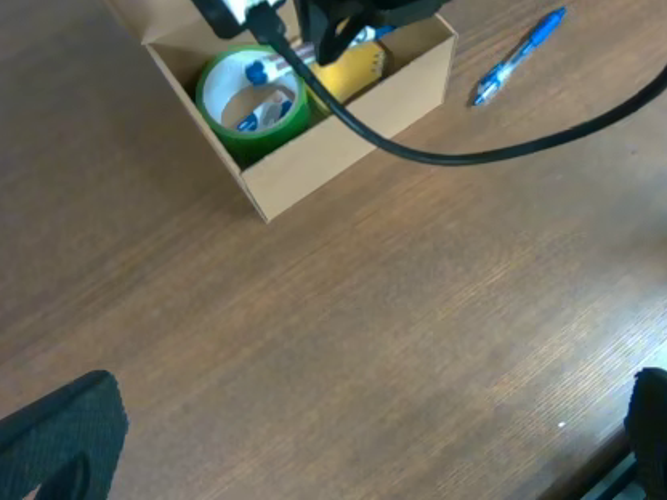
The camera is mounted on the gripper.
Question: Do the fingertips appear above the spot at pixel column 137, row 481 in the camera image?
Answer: yes

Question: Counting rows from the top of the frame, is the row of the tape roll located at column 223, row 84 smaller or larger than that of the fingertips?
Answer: smaller

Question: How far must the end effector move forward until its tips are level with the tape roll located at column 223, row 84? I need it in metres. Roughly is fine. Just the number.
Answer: 0.38

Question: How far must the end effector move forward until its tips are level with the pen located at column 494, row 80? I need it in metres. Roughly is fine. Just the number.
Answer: 0.41

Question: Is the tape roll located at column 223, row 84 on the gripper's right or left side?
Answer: left

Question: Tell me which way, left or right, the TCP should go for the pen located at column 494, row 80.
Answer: right

